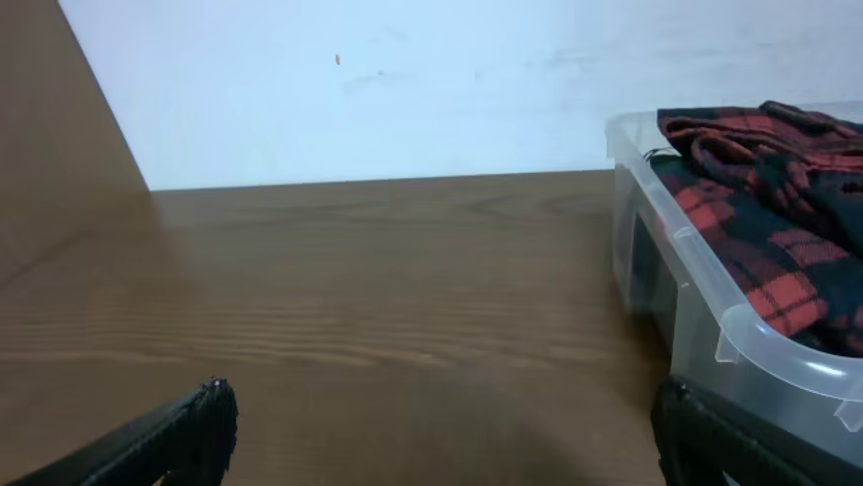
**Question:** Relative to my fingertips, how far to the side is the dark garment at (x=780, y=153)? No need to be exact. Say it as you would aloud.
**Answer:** right: twenty-one centimetres

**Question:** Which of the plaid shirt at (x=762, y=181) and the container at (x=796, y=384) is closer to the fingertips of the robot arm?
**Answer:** the container

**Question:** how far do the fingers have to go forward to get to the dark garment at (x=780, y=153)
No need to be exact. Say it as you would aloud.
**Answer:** nineteen centimetres

